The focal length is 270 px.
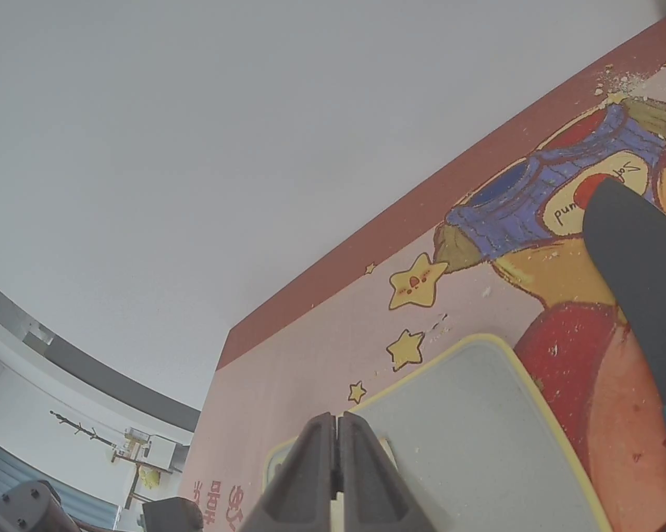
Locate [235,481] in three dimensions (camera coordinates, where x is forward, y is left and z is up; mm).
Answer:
(254, 117, -253)

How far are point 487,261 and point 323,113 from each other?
239 mm

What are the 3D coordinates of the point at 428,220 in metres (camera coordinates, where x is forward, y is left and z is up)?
(0.285, -0.103, 0.050)

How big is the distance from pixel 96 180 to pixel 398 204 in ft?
1.625

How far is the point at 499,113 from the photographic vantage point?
26.7 centimetres

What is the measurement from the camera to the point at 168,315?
0.604m

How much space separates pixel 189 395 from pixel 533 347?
1243 mm

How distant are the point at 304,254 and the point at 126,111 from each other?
0.343 m

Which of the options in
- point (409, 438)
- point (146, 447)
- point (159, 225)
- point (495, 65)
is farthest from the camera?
point (146, 447)

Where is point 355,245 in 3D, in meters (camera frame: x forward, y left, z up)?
(0.378, -0.031, 0.028)

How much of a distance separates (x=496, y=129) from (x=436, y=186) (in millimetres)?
105

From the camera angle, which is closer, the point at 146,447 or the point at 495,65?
the point at 495,65

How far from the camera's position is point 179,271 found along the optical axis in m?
0.494

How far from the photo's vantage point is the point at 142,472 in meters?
2.008

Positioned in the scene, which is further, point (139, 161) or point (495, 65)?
point (139, 161)

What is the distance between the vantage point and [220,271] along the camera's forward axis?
1.583 ft

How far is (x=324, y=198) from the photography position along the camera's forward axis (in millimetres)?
369

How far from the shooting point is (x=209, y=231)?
16.66 inches

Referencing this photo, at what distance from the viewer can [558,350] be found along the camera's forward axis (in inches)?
4.66

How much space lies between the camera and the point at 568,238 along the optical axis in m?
0.148

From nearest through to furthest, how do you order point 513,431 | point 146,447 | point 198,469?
1. point 513,431
2. point 198,469
3. point 146,447

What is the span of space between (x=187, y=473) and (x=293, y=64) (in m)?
0.615

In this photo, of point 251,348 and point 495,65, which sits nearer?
point 495,65
